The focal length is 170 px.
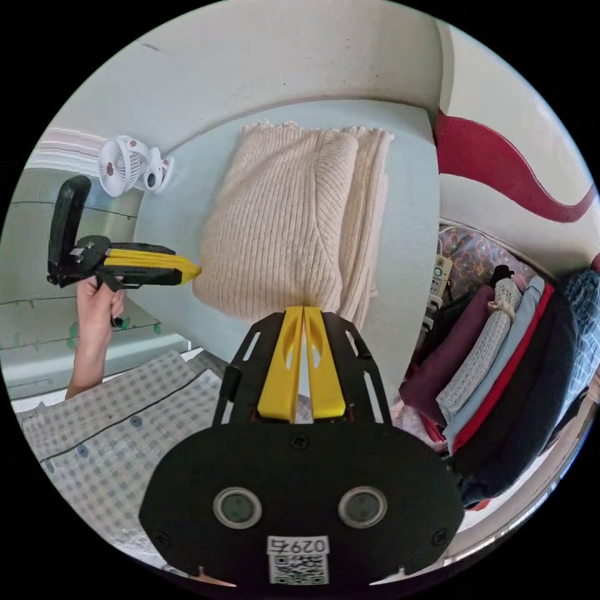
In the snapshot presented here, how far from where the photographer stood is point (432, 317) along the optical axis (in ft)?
1.059

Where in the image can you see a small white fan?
(129,164)

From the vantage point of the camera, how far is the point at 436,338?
1.059ft

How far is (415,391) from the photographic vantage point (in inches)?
7.68

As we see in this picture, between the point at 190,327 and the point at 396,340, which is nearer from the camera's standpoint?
the point at 396,340

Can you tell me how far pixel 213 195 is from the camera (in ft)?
0.885

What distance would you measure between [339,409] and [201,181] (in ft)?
1.423

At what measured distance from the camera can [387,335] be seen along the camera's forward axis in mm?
213

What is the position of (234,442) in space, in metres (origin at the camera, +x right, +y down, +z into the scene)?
(-0.021, 0.043, 0.043)

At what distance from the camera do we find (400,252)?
0.197 m

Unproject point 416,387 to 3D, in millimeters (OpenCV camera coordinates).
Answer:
(159, 115, 196)

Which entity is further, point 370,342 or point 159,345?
point 159,345

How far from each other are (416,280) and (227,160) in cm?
38.5

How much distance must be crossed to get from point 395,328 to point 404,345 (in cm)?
2.7

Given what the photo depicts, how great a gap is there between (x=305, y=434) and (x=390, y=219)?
0.241m

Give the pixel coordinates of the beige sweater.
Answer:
(282,224)

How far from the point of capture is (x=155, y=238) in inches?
14.02

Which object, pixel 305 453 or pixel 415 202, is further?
pixel 415 202

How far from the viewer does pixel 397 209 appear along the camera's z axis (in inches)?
7.51
